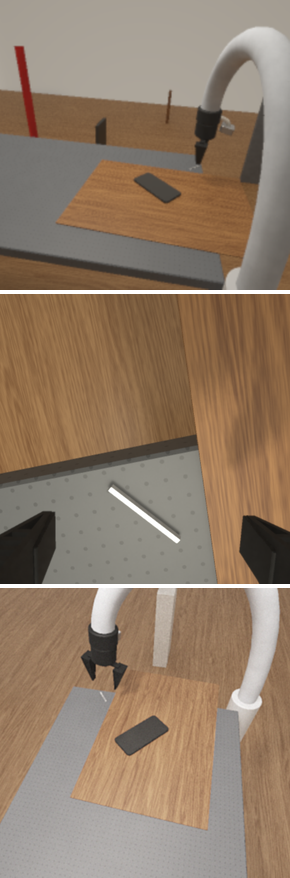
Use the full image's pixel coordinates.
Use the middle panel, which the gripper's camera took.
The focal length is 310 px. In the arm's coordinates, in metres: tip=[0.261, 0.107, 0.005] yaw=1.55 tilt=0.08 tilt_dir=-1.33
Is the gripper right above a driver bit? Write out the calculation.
Driver bit: pixel (144, 513)
Spot straight below the gripper: (149, 487)
Gap right in the picture ~ -0.002 m
Gap up in the picture ~ -0.013 m
Picture right, in the arm's axes = (cos(yaw), sin(yaw)) = (cos(1.55), sin(1.55)) = (0.021, 1.000)
Picture up, in the arm's axes = (-sin(yaw), cos(yaw)) = (-1.000, 0.021)
Move = gap right * picture right + gap up * picture up = -0.002 * (0.021, 1.000) + (-0.013) * (-1.000, 0.021) = (0.013, -0.002) m
Target = tip + move = (0.261, 0.107) + (0.013, -0.002) = (0.274, 0.105) m
Distance to move = sqrt(0.013**2 + (-0.002)**2) = 0.013 m
Lined up (within 0.02 m)? 0.013 < 0.02, so yes
